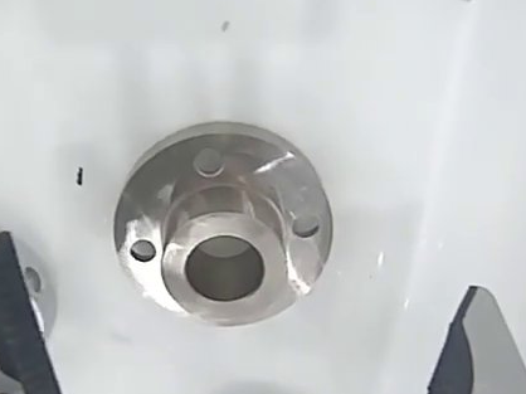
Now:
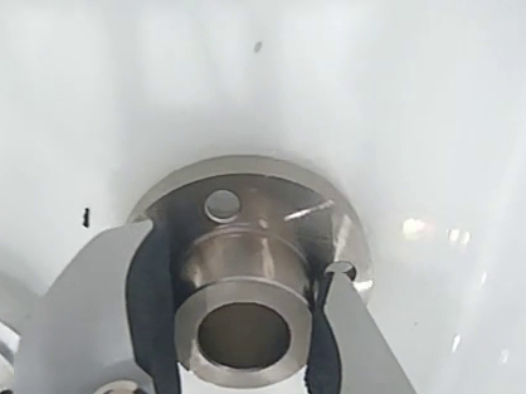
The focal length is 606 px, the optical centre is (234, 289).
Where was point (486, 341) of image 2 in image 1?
[433, 295]
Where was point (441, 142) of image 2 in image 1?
[381, 110]
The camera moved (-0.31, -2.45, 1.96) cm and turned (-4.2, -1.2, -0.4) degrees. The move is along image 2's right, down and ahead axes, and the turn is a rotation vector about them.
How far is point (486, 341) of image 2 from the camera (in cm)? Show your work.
In image 1: (433, 295)
Lens distortion: small
Corrected for the turn = (433, 295) rotated by (4.2, 1.2, 0.4) degrees = (448, 252)
Disparity in y = 252 - 341 = -89 px
Pixels from centre = 252 - 289 = -37 px
Depth = (focal length · move down - pixels from centre · move ahead) / disparity = (606 · (-2.45) - (-37) · 1.96) / (-89) = (-1484.7 - (-72.52)) / (-89) = -1412.18 / (-89) = 15.9 cm
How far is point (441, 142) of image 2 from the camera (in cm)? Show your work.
In image 1: (381, 110)
Lens distortion: small
Corrected for the turn = (381, 110) rotated by (4.2, 1.2, 0.4) degrees = (400, 61)
Disparity in y = 61 - 142 = -81 px
Pixels from centre = 61 - 289 = -228 px
Depth = (focal length · move down - pixels from centre · move ahead) / disparity = (606 · (-2.45) - (-228) · 1.96) / (-81) = (-1484.7 - (-446.88)) / (-81) = -1037.82 / (-81) = 12.8 cm
